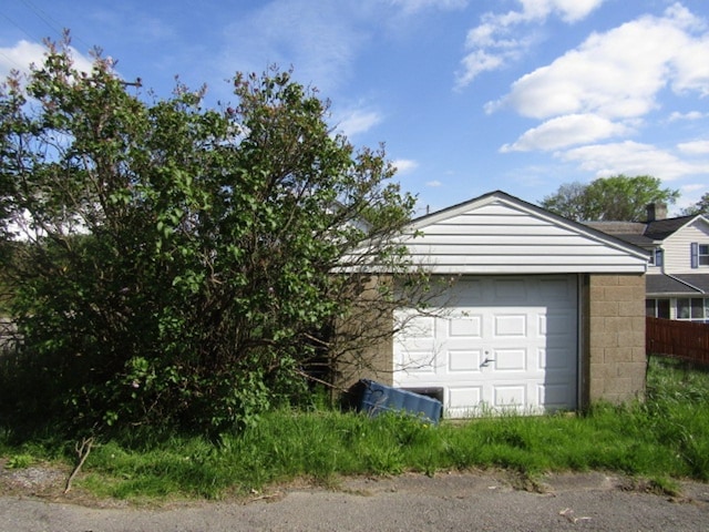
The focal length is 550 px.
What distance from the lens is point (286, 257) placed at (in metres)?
5.23

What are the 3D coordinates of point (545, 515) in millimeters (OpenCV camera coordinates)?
(1526, 1995, 4387)

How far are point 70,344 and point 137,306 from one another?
93cm

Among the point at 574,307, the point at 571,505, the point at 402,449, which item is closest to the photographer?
the point at 571,505

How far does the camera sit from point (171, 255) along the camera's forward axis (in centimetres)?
467

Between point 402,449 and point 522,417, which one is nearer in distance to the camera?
point 402,449

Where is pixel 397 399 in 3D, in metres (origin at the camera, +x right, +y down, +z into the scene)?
(0.51, 1.61, 6.62)

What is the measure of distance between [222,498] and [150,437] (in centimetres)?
129

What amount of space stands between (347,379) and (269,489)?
2.56 metres

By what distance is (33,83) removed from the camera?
16.9 feet

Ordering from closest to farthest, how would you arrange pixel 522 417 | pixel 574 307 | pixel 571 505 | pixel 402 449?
pixel 571 505 → pixel 402 449 → pixel 522 417 → pixel 574 307

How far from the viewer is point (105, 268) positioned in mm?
5266

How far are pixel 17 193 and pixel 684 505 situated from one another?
670 cm

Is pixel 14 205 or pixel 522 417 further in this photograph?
pixel 522 417

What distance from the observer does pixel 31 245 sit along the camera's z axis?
549 centimetres

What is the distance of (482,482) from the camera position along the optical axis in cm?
499

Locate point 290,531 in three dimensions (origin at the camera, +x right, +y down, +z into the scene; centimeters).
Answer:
(-46, 191, 395)

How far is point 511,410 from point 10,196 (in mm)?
6669

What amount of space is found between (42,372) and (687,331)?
1580 centimetres

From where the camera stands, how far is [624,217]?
6000 centimetres

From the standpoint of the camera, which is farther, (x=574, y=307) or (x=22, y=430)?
(x=574, y=307)

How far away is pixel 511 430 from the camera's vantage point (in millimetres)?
5977

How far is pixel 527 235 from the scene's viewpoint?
7.90 m
